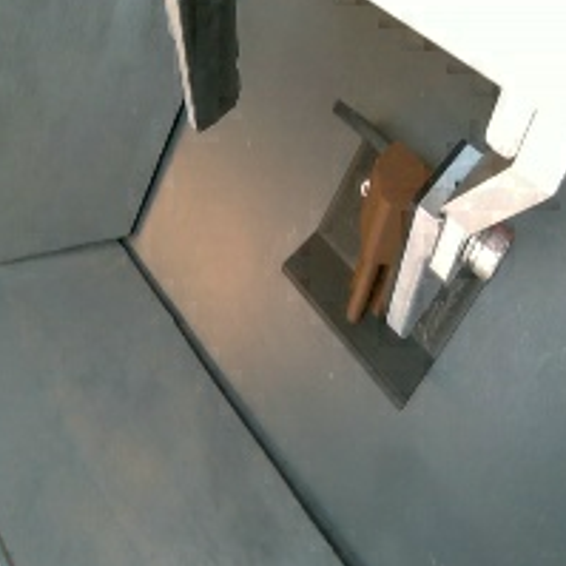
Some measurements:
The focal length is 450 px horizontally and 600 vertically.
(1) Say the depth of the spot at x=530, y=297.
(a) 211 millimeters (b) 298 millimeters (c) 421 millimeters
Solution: b
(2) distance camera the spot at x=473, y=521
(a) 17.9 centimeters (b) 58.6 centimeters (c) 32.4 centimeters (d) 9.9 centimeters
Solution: c
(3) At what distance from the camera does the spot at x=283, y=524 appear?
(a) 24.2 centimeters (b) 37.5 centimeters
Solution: b
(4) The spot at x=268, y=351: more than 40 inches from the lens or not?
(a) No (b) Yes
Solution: a
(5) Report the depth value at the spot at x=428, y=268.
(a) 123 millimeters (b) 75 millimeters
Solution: a
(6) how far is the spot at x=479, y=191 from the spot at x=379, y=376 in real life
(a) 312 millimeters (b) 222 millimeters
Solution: b
